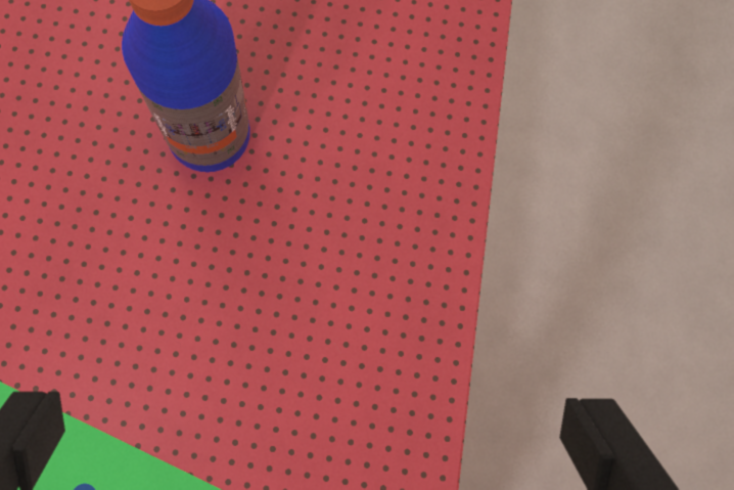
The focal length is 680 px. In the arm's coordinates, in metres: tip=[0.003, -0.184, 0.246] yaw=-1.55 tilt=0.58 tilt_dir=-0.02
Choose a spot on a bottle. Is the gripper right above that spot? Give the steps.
Bottle: at (189, 79)
Where the gripper would land: (300, 396)
Gap right in the image ≈ -0.060 m
Gap up in the image ≈ 0.159 m
Image right, in the arm's axes = (cos(yaw), sin(yaw)) = (cos(-1.55), sin(-1.55)) = (0.021, -1.000)
Image up, in the arm's axes = (-sin(yaw), cos(yaw)) = (1.000, 0.021)
Move = gap right * image right + gap up * image up = -0.060 * (0.021, -1.000) + 0.159 * (1.000, 0.021) = (0.158, 0.063) m
Target = tip + move = (0.003, -0.184) + (0.158, 0.063) = (0.161, -0.121) m
Length of the move = sqrt(0.158^2 + 0.063^2) = 0.170 m
Lined up (within 0.02 m)? 0.170 >= 0.02, so no
